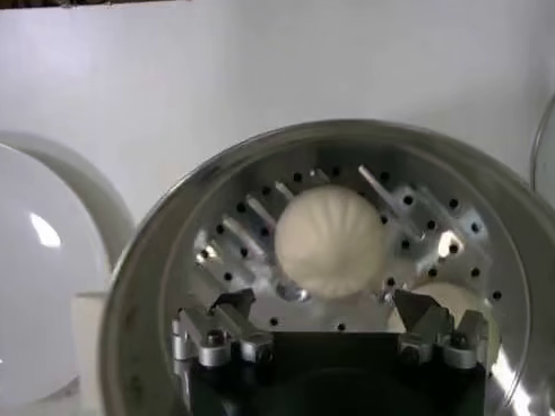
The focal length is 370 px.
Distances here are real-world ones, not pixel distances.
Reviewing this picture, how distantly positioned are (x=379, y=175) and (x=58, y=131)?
1.235 ft

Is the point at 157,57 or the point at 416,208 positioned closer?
the point at 416,208

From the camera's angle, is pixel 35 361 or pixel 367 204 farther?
pixel 35 361

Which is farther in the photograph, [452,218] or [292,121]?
[292,121]

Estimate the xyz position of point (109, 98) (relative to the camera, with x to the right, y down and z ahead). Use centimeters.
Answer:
(-18.8, -12.2, 43.1)

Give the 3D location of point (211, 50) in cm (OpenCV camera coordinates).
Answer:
(-7.1, -17.2, 41.0)

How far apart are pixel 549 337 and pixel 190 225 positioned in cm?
26.6

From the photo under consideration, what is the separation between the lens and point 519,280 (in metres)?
0.257

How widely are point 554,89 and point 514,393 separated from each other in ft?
1.024

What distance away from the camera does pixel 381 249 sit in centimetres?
24.0

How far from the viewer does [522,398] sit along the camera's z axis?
0.256m

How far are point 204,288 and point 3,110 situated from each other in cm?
34.6

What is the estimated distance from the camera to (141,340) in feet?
0.874

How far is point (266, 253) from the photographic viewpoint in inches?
11.04

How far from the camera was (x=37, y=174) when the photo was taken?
428 millimetres

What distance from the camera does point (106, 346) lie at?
0.749 ft

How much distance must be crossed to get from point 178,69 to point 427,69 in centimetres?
27.2

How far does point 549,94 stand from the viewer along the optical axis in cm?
37.3

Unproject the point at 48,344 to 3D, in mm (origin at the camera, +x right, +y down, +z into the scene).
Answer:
(-282, 168, 477)

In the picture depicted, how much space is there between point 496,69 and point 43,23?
49.7 centimetres

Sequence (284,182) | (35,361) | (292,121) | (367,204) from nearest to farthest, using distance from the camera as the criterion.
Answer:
(367,204) < (284,182) < (292,121) < (35,361)

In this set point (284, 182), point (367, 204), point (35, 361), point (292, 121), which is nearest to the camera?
point (367, 204)

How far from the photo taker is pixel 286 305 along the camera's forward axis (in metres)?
0.285
